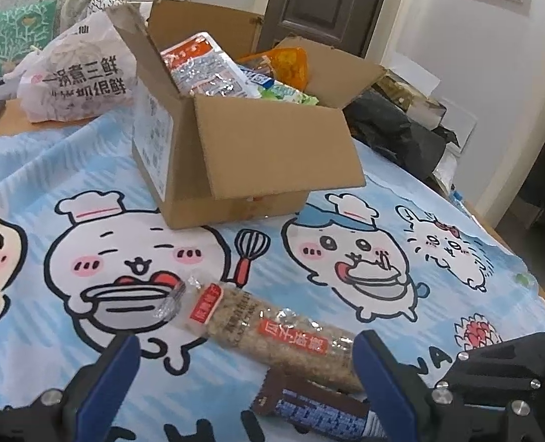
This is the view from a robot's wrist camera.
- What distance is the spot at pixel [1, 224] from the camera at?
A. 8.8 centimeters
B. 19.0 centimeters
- B.
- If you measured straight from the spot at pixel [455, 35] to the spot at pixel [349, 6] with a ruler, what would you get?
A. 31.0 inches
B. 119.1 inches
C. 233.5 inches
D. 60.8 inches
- A.
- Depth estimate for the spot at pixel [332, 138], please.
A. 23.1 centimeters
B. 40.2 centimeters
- A.
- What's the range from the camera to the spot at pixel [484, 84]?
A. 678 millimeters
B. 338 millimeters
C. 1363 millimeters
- C.
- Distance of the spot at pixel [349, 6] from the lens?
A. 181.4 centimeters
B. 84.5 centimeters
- A.
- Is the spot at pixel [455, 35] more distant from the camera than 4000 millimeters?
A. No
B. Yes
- A.
